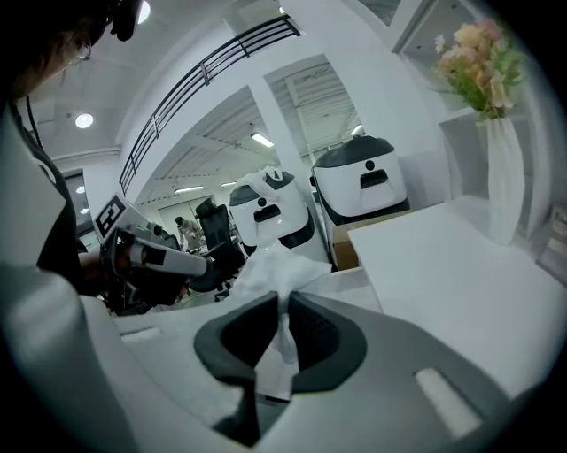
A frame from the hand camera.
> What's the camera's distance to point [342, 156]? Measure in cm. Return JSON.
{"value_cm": 65.0}
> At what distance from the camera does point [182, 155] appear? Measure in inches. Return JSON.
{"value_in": 91.1}
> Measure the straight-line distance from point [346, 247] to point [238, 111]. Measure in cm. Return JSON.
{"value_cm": 275.9}
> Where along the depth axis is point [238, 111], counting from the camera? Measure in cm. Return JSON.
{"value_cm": 188.8}
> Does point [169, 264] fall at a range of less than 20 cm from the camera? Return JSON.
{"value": true}
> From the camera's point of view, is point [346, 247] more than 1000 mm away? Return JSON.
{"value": false}
